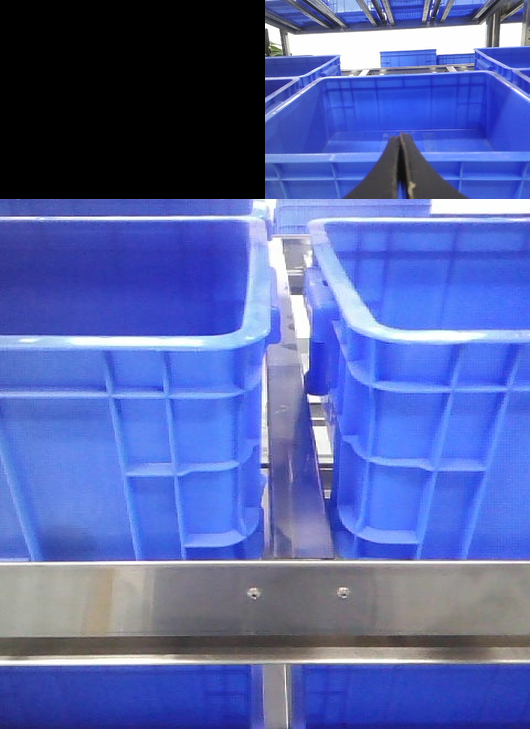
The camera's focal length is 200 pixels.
How far in front of the end effector tip, along its axis, is the box at (x=348, y=157)?
Options: 12.3cm | 8.6cm
8.6cm

Compared with the jaws, is the box at (x=348, y=157) on the left or the right?
Options: left | right
left

camera view, up or down, to get the fingers pointed at the box at (x=348, y=157)
Options: up | down
down

